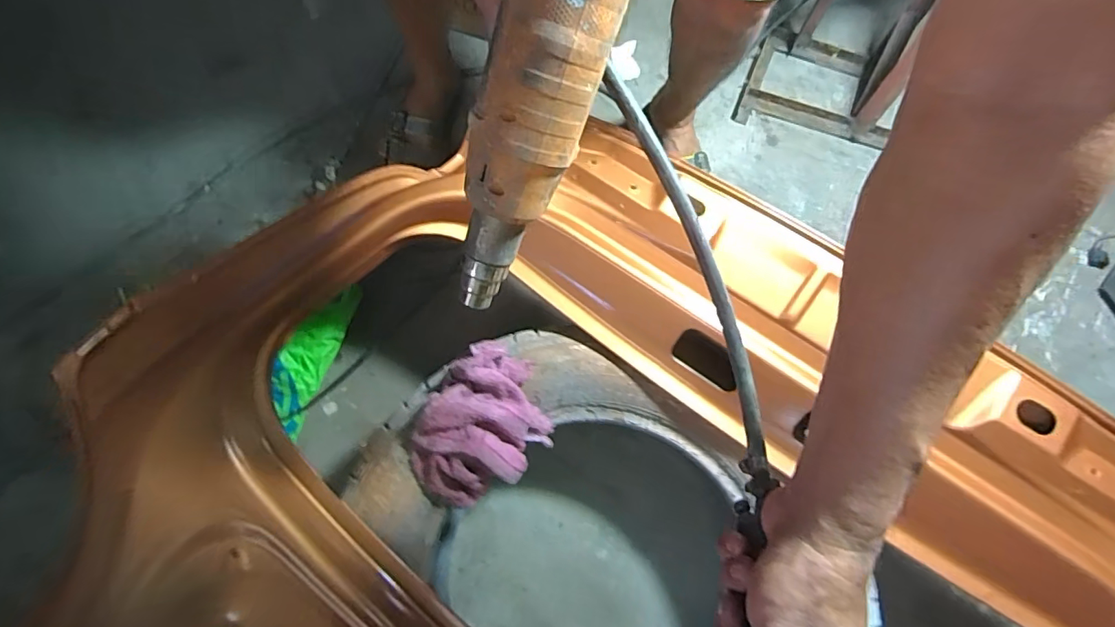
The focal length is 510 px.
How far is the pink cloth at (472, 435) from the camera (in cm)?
57.9
